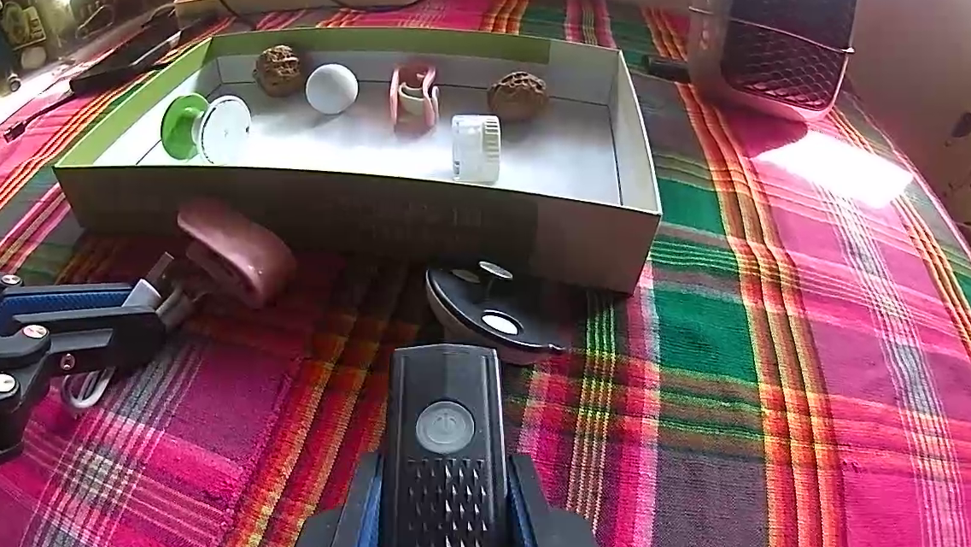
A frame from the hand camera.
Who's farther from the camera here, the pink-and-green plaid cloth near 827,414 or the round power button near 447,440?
The pink-and-green plaid cloth, I'd say.

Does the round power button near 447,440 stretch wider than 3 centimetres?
no

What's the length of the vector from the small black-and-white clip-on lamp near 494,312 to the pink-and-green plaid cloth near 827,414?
Just about 12.1 centimetres.

